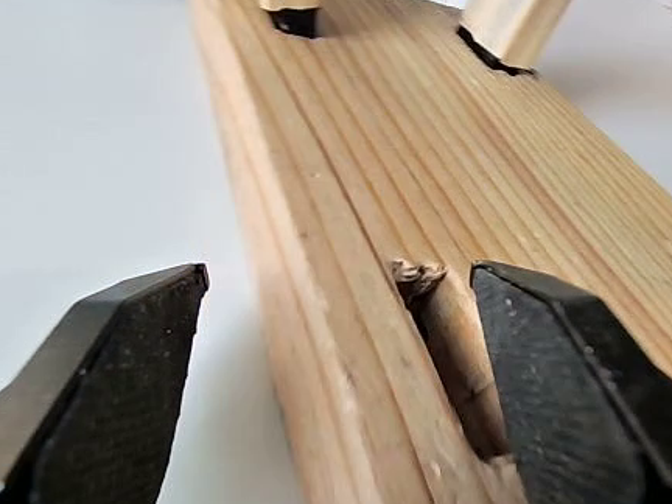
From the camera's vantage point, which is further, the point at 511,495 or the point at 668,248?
the point at 668,248

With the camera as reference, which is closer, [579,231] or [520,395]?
[520,395]

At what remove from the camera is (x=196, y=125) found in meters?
0.147

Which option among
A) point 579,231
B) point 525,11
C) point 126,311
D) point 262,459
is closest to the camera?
point 126,311

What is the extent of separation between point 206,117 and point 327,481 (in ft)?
0.378

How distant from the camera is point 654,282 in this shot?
13.9cm

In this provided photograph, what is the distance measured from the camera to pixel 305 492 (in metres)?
0.091

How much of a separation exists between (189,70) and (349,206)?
0.300 feet

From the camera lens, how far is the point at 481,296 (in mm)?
96

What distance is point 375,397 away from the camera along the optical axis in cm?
8.3

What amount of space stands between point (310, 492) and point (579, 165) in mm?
146

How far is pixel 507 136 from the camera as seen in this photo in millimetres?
168

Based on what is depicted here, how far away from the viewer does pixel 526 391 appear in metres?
0.077

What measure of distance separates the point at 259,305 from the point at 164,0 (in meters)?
0.150

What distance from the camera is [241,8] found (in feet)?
0.531

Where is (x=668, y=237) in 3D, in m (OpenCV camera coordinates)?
(0.109, -0.005, 0.158)

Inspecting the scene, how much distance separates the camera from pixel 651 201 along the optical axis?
0.566ft

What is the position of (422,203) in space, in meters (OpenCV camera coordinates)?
(0.023, -0.013, 0.124)

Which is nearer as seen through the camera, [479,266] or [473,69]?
[479,266]

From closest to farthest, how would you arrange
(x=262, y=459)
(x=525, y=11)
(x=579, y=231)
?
(x=262, y=459) < (x=579, y=231) < (x=525, y=11)

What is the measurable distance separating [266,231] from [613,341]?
0.074 meters

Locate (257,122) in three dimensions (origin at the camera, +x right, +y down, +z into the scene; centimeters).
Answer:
(-2.1, -3.4, 12.3)

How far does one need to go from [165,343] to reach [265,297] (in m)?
0.030
